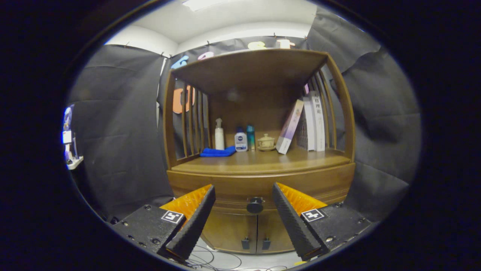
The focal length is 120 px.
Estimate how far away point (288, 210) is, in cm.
8.4
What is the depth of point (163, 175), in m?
0.97
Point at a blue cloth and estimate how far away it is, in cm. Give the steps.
Location: (211, 153)
Edge pixels: (200, 153), (235, 150)
Size in pixels = √((235 - 200)² + (153 - 150)²) = 35 px
Physical size ≈ 16.0 cm
Distance = focal length × physical size / size in pixels = 120 × 16.0 / 35 = 54.9 cm
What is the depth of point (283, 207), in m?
0.10
